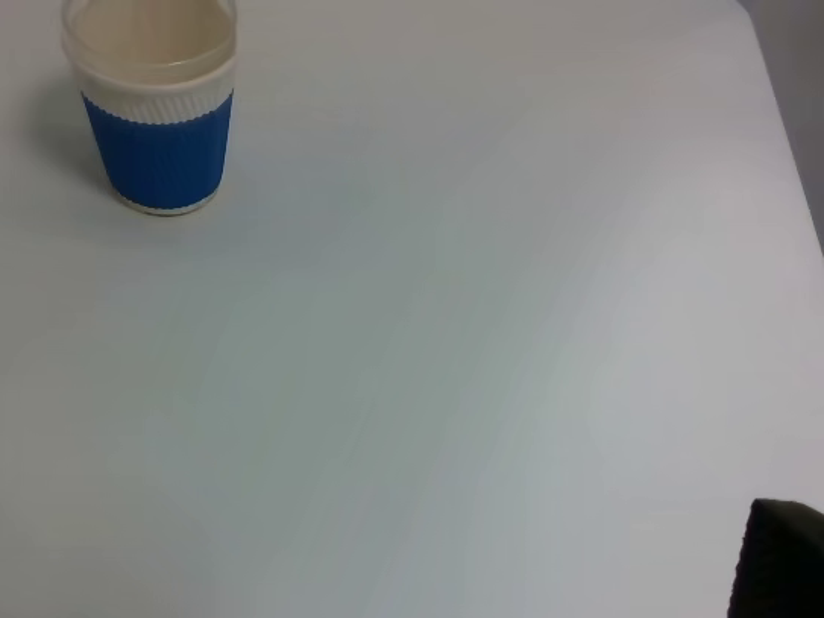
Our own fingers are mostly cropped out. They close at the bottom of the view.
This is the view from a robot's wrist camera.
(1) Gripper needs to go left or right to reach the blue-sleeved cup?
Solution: left
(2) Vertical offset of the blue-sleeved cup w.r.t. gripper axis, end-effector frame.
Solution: 32 mm up
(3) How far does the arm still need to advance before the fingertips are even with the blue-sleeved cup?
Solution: 234 mm
